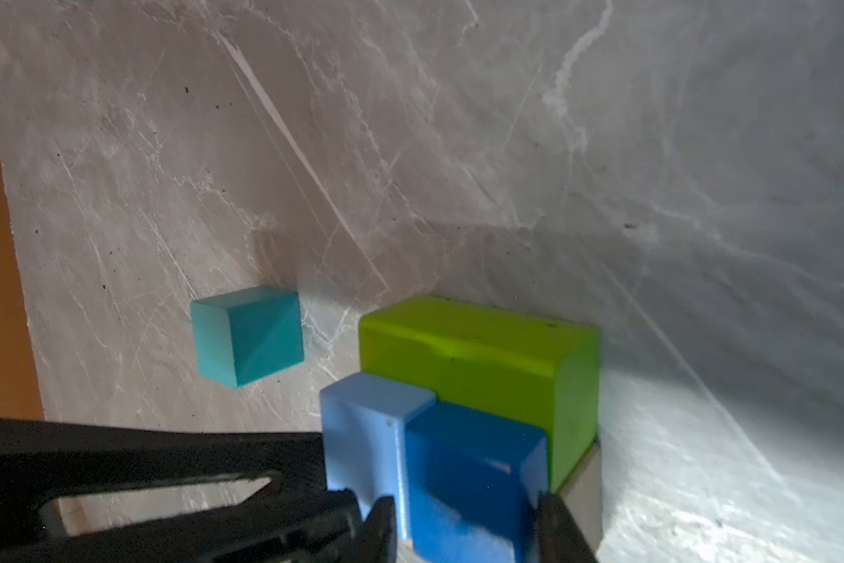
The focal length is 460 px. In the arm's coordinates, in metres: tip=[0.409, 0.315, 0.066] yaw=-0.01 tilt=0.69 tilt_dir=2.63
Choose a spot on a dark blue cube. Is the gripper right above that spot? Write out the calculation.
Dark blue cube: pixel (472, 483)
Spot straight below the gripper: (470, 511)
Offset right in the image ~ 0.000 m
Offset up in the image ~ 0.006 m
Image right, in the arm's axes = (cos(yaw), sin(yaw)) = (cos(-0.01), sin(-0.01)) = (1.000, -0.010)
Image up, in the arm's axes = (-sin(yaw), cos(yaw)) = (0.010, 1.000)
Move = offset right * image right + offset up * image up = 0.000 * (1.000, -0.010) + 0.006 * (0.010, 1.000) = (0.000, 0.006) m
New position = tip + move = (0.409, 0.315) + (0.000, 0.006) = (0.409, 0.321) m
Distance to move = sqrt(0.000**2 + 0.006**2) = 0.006 m
Lined up (within 0.02 m)? 0.006 < 0.02, so yes
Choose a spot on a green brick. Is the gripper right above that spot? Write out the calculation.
Green brick: pixel (466, 356)
Spot straight below the gripper: (470, 511)
Offset right in the image ~ -0.012 m
Offset up in the image ~ 0.025 m
Image right, in the arm's axes = (cos(yaw), sin(yaw)) = (cos(-0.01), sin(-0.01)) = (1.000, -0.010)
Image up, in the arm's axes = (-sin(yaw), cos(yaw)) = (0.010, 1.000)
Move = offset right * image right + offset up * image up = -0.012 * (1.000, -0.010) + 0.025 * (0.010, 1.000) = (-0.012, 0.025) m
New position = tip + move = (0.409, 0.315) + (-0.012, 0.025) = (0.397, 0.340) m
Distance to move = sqrt((-0.012)**2 + 0.025**2) = 0.028 m
Lined up (within 0.02 m)? 0.028 >= 0.02, so no
